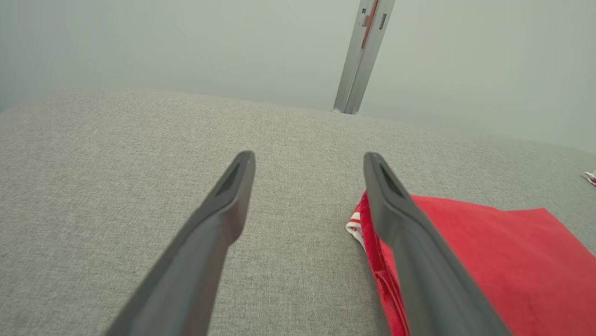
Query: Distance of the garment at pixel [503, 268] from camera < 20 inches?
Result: Yes.
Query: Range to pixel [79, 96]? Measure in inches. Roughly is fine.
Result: 14 inches.
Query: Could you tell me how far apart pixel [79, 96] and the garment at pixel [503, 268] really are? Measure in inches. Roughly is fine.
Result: 20 inches.
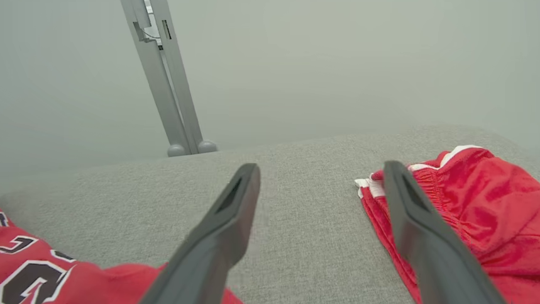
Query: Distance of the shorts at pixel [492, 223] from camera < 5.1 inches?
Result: No.
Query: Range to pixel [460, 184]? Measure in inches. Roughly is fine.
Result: 10 inches.
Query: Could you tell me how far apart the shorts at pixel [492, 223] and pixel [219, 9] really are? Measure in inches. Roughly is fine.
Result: 22 inches.
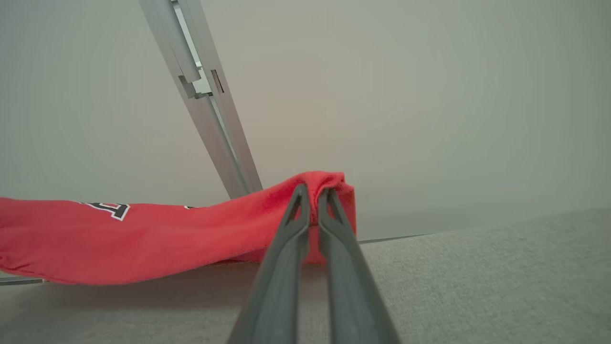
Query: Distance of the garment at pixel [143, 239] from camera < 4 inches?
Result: No.
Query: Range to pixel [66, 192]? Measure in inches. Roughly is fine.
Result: 19 inches.
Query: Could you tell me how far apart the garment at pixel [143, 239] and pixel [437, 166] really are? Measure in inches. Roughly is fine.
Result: 18 inches.
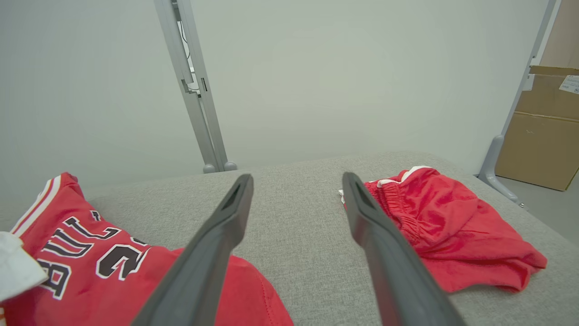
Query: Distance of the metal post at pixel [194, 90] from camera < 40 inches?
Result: Yes.
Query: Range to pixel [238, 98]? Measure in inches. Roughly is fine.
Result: 25 inches.
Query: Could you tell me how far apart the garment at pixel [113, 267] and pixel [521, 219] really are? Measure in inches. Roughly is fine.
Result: 19 inches.
